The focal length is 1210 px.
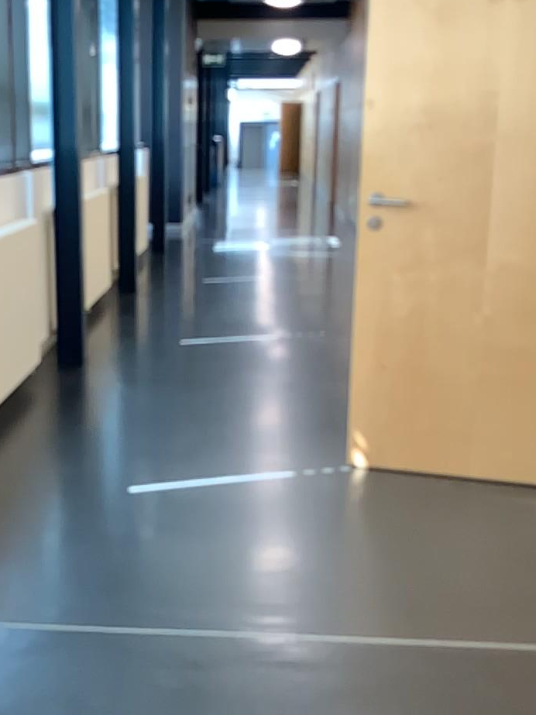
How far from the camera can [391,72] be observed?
4590mm

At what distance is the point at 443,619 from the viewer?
3375 mm

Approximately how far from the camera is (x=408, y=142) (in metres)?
4.61

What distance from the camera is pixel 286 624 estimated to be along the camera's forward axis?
10.8 ft

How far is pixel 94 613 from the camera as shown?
333 cm

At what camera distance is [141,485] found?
4468mm

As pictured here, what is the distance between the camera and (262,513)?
4.19m

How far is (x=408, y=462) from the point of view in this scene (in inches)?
190

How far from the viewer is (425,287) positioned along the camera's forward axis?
15.4ft
